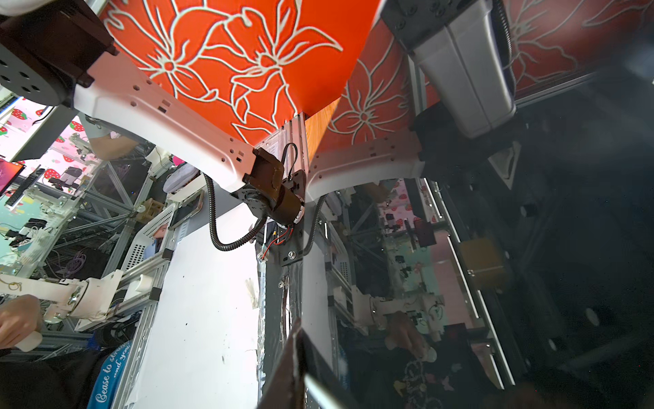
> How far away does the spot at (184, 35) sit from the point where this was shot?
49.5 centimetres
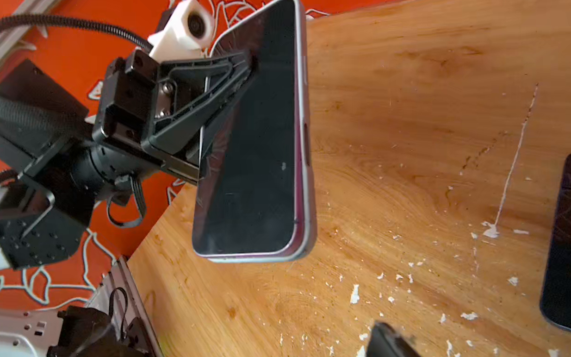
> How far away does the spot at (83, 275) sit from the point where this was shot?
66.0 centimetres
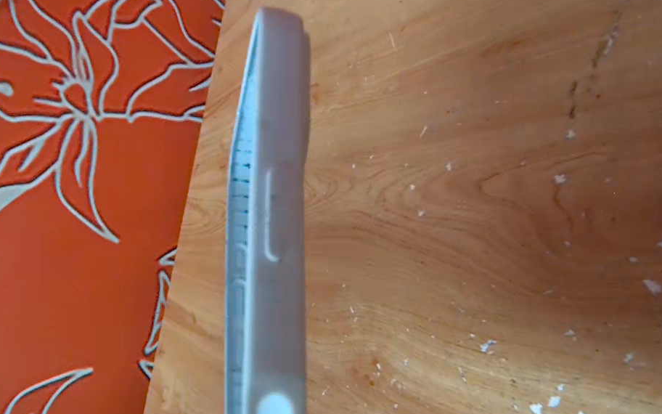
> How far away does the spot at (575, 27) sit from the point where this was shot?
23.3 centimetres
